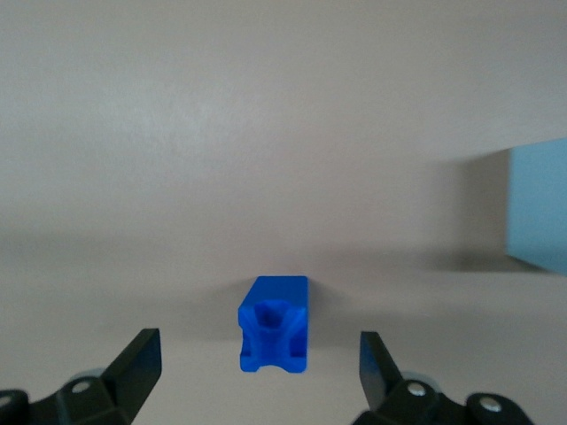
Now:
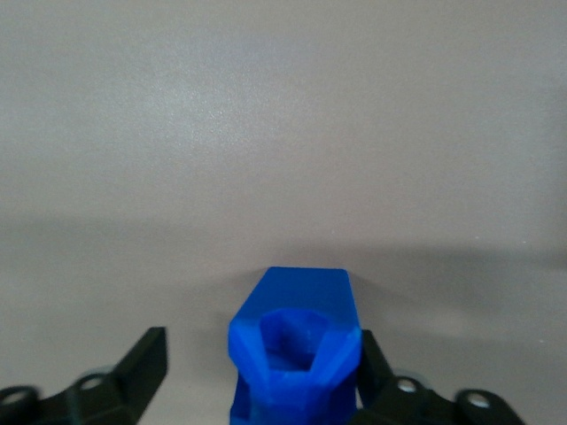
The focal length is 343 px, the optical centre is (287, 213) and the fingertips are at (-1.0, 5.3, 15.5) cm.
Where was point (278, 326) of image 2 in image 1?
[261, 309]
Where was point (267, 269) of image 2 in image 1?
[257, 278]
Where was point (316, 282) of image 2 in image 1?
[285, 284]
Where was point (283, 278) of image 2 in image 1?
[267, 282]
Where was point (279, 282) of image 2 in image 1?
[264, 284]
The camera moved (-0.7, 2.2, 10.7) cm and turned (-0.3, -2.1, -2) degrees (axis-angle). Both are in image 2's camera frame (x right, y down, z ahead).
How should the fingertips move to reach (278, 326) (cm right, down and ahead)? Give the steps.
Same point in image 1: (261, 309)
Lens distortion: small
Corrected for the turn = (261, 309) rotated by (0.3, 2.1, 2) degrees = (270, 306)
Parallax in y = 306 - 326 = -20 px
Pixels from centre = 306 - 213 = 93 px
Depth = (focal length * move down - pixels from centre * move ahead) / parallax = (343 * 2.2 - 93 * 10.7) / (-20) = (754.6 - 995.1) / (-20) = -240.5 / (-20) = 12.0 cm
Right of the camera = (x - centre x) * depth / focal length = (278 - 287) * 12.0 / 343 = -0.3 cm
Down from the camera = (y - centre y) * depth / focal length = (326 - 213) * 12.0 / 343 = 4.0 cm
From the fingertips = (right, down, depth) - fingertips = (-0.3, 4.0, 12.0) - (-1.0, 5.3, 15.5) = (0.7, -1.3, -3.5) cm
Would the fingertips close on that exact spot? maybe
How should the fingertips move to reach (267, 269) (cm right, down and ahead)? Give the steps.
Same point in image 1: (257, 278)
Lens distortion: small
Corrected for the turn = (257, 278) rotated by (0.3, 2.1, 2) degrees = (267, 275)
Parallax in y = 275 - 269 = 6 px, too small to triangulate
Depth by eye ≈ 18.9 cm
Right of the camera = (x - centre x) * depth / focal length = (267 - 287) * 18.9 / 343 = -1.1 cm
Down from the camera = (y - centre y) * depth / focal length = (269 - 213) * 18.9 / 343 = 3.1 cm
From the fingertips = (right, down, depth) - fingertips = (-1.1, 3.1, 18.9) - (-1.0, 5.3, 15.5) = (-0.1, -2.2, 3.4) cm
Would the fingertips close on that exact spot? no
